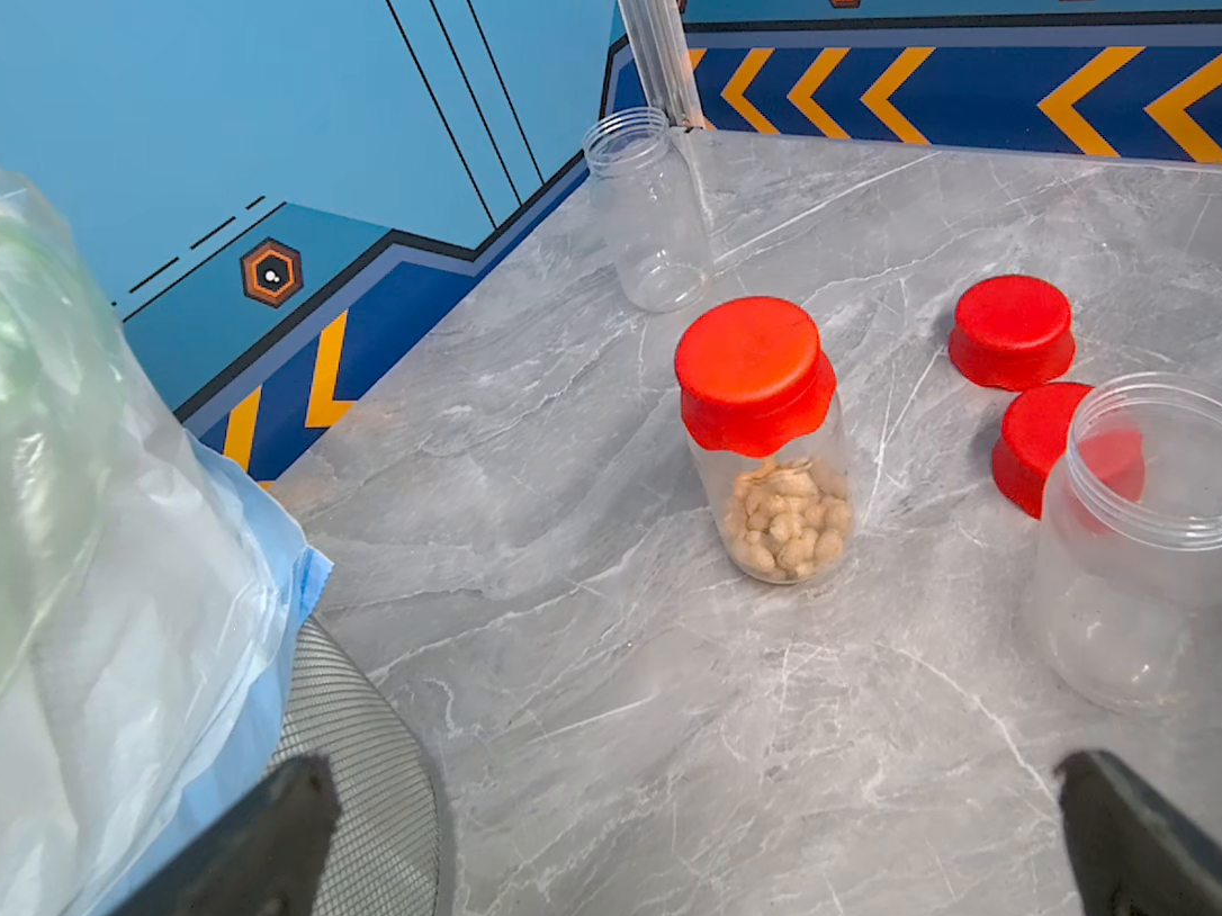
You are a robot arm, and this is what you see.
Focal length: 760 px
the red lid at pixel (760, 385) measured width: 6.2 cm
